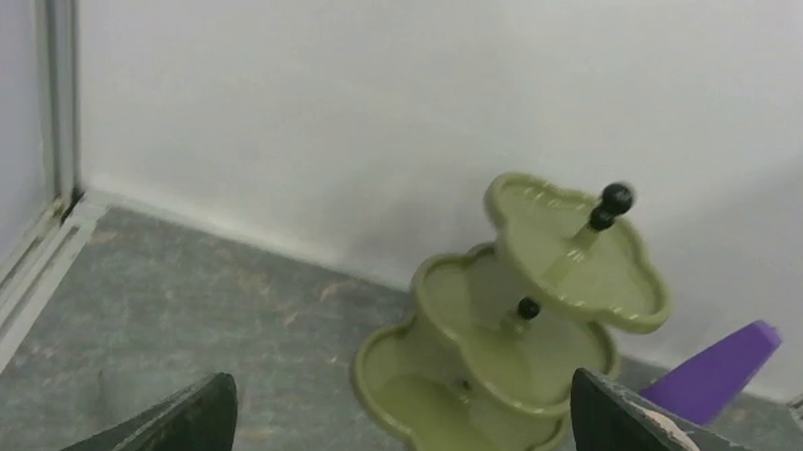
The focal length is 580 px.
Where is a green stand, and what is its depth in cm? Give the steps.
Location: (463, 371)
Endpoints: (411, 449), (629, 190)
Span in the image = √((629 - 411)² + (449 - 190)²) = 339 px
Actual span ≈ 34.0 cm
Distance = focal length × actual span / span in the image = 580 × 34.0 / 339 = 58.2 cm
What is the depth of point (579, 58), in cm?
61.4
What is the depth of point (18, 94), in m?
0.571
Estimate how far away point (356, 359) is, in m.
0.675
